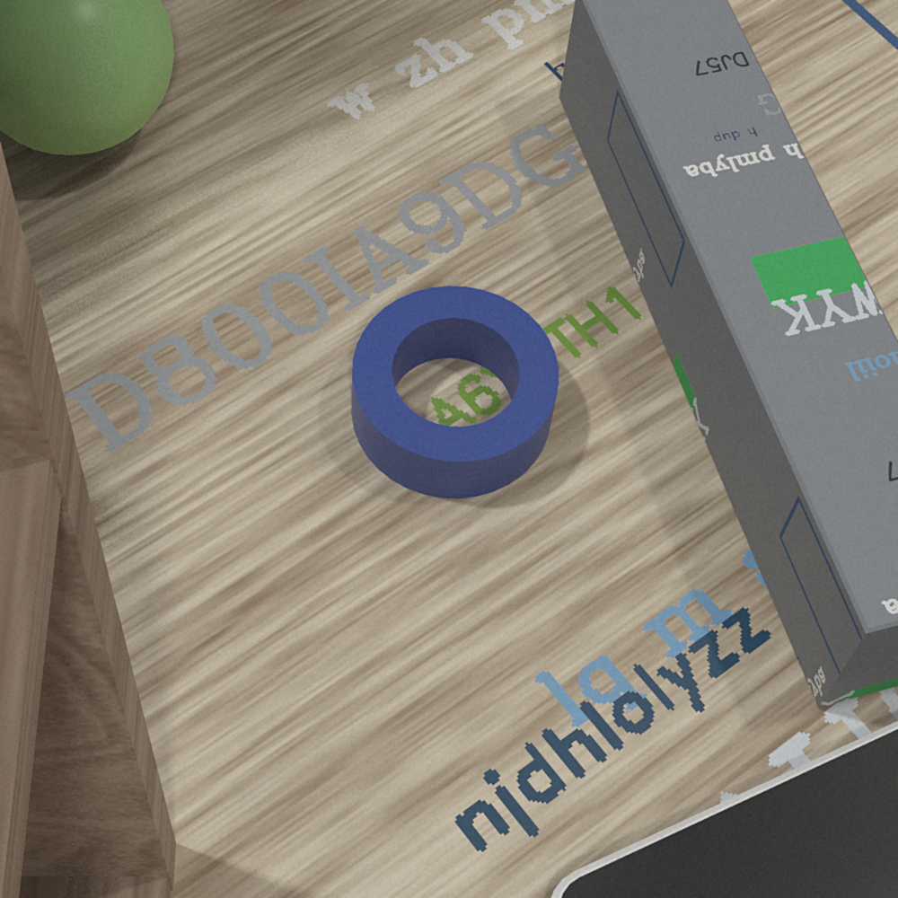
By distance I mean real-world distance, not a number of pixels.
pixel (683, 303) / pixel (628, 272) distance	3.8 cm.
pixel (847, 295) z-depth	43.0 cm.
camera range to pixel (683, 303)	45.1 cm.
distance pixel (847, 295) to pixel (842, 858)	13.3 cm.
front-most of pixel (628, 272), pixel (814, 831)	Pixel (814, 831).
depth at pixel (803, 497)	40.3 cm.
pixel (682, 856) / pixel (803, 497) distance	8.5 cm.
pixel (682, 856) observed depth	39.7 cm.
